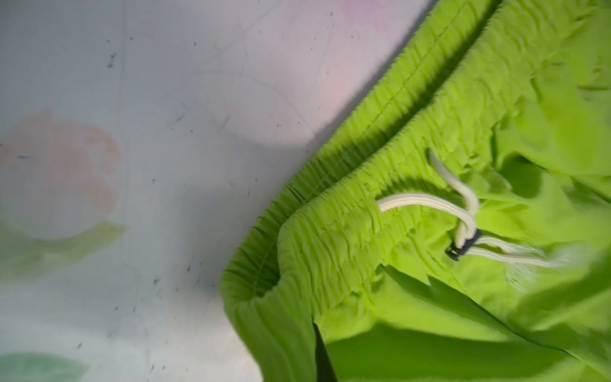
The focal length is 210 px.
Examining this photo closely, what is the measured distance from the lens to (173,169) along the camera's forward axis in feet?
0.312

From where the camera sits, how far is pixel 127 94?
0.286ft

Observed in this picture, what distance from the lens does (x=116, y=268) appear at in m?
0.091

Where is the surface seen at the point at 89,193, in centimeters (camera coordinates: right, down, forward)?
(-8.4, -0.5, 8.6)

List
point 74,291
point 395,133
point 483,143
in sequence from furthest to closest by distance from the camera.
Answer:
point 483,143, point 395,133, point 74,291

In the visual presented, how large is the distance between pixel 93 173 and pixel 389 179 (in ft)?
0.444

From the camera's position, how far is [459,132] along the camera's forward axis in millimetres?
130

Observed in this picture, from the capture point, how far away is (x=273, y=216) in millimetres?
106

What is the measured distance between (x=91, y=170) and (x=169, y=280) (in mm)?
53

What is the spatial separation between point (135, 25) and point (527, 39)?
0.722ft

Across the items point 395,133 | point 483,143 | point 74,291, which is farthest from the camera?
point 483,143

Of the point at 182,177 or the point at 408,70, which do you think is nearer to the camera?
the point at 182,177

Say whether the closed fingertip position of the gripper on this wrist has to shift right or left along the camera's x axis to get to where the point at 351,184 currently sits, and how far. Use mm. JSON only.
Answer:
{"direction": "right", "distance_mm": 28}

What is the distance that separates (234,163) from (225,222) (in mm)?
27

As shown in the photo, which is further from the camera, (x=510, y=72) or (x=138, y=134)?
(x=510, y=72)

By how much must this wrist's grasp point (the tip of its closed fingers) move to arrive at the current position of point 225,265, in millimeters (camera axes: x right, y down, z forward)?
(-35, -24, 12)

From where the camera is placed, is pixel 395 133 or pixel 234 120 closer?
pixel 234 120

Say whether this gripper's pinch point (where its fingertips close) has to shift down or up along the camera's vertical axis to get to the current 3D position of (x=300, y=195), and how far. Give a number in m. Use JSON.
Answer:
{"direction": "up", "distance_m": 0.056}

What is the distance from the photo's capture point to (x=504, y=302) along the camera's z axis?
169 mm

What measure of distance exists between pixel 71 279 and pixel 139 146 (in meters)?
0.057

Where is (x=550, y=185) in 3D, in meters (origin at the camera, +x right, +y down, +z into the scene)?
(0.180, -0.015, 0.153)

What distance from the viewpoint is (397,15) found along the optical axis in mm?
128

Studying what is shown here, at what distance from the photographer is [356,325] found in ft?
0.427

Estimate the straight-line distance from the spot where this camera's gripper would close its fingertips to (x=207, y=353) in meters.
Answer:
0.049

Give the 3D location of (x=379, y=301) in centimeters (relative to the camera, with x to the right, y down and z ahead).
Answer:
(5.0, 5.4, 13.2)

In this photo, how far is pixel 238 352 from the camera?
113mm

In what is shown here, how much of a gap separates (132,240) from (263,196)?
59 mm
